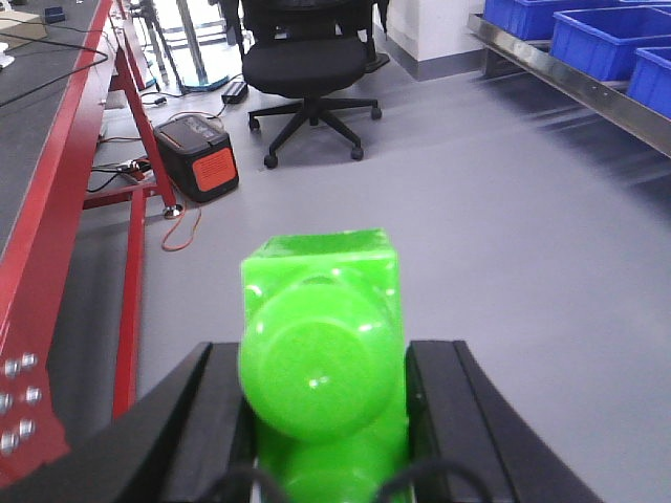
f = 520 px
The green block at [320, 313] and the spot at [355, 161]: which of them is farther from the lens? the spot at [355, 161]
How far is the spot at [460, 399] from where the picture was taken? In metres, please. approximately 0.092m
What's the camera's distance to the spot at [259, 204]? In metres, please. approximately 2.041m
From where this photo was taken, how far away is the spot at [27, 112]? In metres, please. approximately 1.031m
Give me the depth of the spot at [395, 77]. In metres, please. approximately 2.832m
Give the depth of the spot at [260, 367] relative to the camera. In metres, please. approximately 0.087m
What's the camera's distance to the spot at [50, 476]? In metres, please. approximately 0.072m
